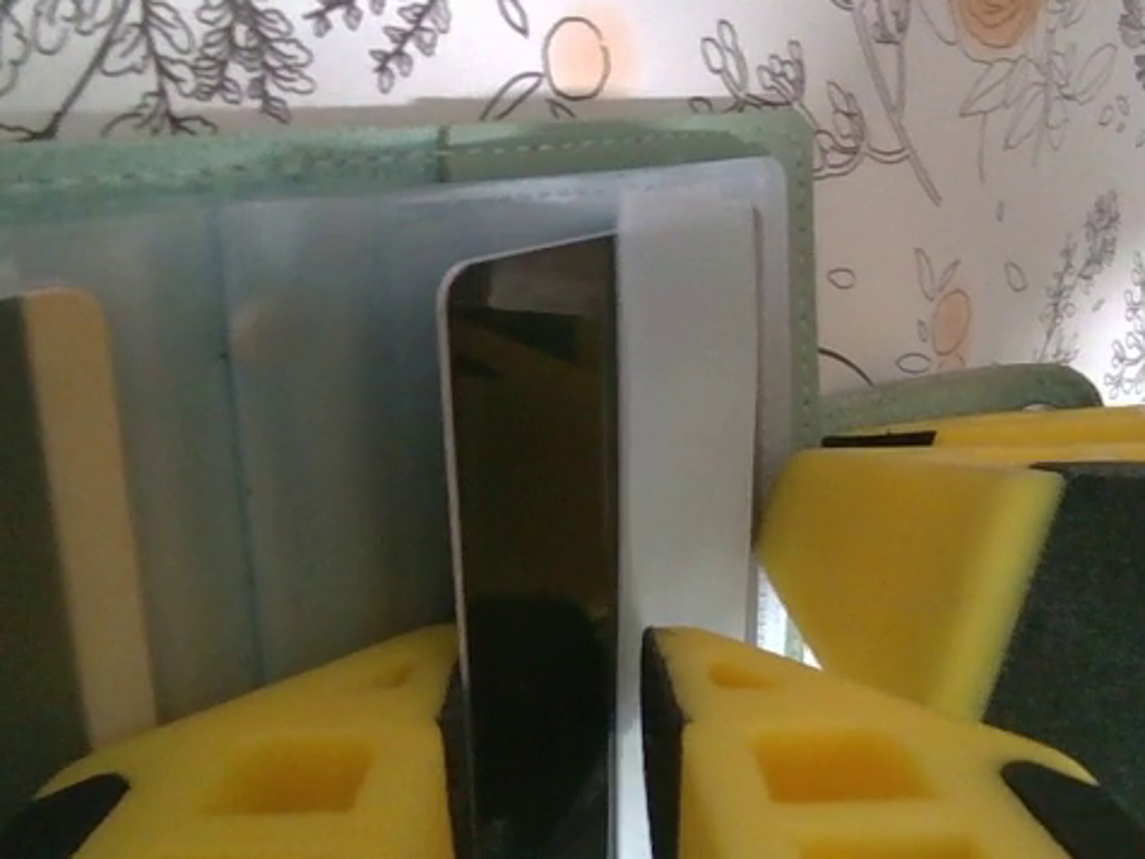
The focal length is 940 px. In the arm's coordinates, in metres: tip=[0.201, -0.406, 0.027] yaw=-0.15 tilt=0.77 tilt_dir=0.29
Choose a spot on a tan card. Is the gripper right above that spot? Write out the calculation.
Tan card: at (82, 472)
Where the gripper would land: (562, 669)
Offset right in the image ~ -0.042 m
Offset up in the image ~ 0.028 m
Image right, in the arm's axes = (cos(yaw), sin(yaw)) = (cos(-0.15), sin(-0.15)) = (0.989, -0.149)
Image up, in the arm's axes = (-sin(yaw), cos(yaw)) = (0.149, 0.989)
Move = offset right * image right + offset up * image up = -0.042 * (0.989, -0.149) + 0.028 * (0.149, 0.989) = (-0.037, 0.034) m
Goal = tip + move = (0.201, -0.406) + (-0.037, 0.034) = (0.164, -0.372) m
Distance to move = sqrt((-0.037)**2 + 0.034**2) = 0.050 m
Lined up (within 0.02 m)? 0.050 >= 0.02, so no
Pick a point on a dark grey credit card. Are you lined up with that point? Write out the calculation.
Dark grey credit card: at (532, 472)
Where the gripper would land: (562, 669)
Offset right in the image ~ -0.006 m
Offset up in the image ~ 0.021 m
Image right, in the arm's axes = (cos(yaw), sin(yaw)) = (cos(-0.15), sin(-0.15)) = (0.989, -0.149)
Image up, in the arm's axes = (-sin(yaw), cos(yaw)) = (0.149, 0.989)
Move = offset right * image right + offset up * image up = -0.006 * (0.989, -0.149) + 0.021 * (0.149, 0.989) = (-0.003, 0.022) m
Goal = tip + move = (0.201, -0.406) + (-0.003, 0.022) = (0.198, -0.384) m
Distance to move = sqrt((-0.003)**2 + 0.022**2) = 0.022 m
Lined up (within 0.02 m)? 0.022 >= 0.02, so no
